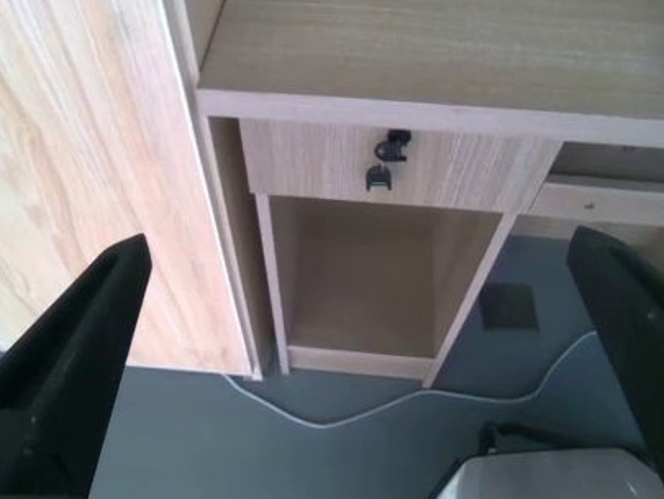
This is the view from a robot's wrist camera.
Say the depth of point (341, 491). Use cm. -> 93.2 centimetres.
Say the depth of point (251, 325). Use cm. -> 84.5 centimetres.
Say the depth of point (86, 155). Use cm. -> 52.4 centimetres.
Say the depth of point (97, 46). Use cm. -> 42.3 centimetres.
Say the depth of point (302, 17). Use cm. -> 50.9 centimetres.
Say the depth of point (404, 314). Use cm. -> 100.1 centimetres.
